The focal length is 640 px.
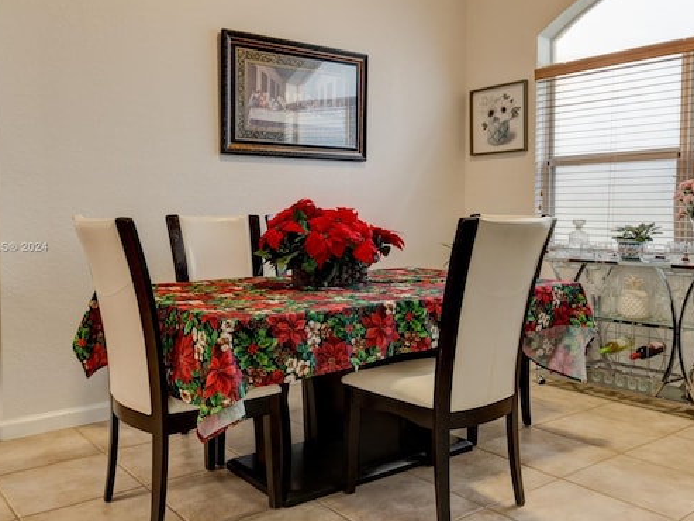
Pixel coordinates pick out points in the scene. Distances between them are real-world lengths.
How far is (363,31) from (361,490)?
2997mm

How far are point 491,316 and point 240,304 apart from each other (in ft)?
2.69

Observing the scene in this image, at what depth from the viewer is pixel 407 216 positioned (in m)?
4.59

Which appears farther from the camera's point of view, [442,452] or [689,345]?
[689,345]

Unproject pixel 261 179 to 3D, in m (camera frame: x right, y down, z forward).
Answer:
(-0.51, -0.48, 3.78)

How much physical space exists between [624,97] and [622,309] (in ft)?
4.44

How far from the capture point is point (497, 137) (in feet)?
15.3

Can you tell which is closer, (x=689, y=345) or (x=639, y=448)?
(x=639, y=448)

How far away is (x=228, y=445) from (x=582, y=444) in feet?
5.25

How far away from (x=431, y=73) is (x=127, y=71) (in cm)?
229

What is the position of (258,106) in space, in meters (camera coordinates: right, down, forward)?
(-0.52, -0.90, 3.70)

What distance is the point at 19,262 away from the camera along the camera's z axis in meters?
2.97

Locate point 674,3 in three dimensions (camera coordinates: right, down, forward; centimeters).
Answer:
(195, -153, 387)

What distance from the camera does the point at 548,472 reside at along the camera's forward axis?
2637mm

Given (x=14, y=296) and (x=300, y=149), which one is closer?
(x=14, y=296)

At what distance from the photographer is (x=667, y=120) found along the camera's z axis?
3.86 m

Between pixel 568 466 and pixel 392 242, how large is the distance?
1179mm

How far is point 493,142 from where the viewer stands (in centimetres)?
471

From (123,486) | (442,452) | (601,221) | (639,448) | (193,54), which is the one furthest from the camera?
(601,221)

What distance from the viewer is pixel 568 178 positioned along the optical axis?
4.41 m

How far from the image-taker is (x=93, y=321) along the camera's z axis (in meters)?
2.36

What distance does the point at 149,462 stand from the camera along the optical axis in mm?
2680

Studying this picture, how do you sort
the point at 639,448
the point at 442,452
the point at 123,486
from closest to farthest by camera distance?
1. the point at 442,452
2. the point at 123,486
3. the point at 639,448
